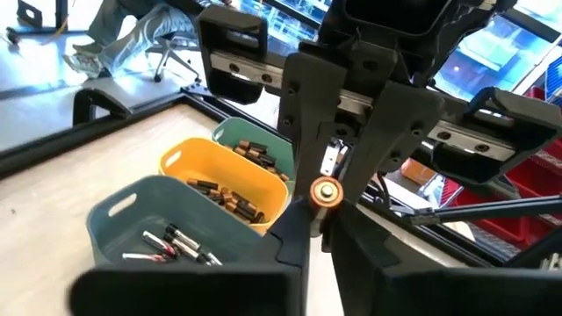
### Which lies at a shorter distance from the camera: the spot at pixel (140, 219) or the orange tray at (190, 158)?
The nearer one is the spot at pixel (140, 219).

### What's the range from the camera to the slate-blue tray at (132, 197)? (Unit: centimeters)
Close to 28.7 cm.

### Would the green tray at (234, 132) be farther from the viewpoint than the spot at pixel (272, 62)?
Yes

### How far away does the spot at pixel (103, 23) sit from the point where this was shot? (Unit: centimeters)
About 226.0 cm.

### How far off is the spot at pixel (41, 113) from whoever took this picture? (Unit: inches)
Estimated at 62.0 in.

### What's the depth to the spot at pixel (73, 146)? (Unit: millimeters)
About 361 mm.

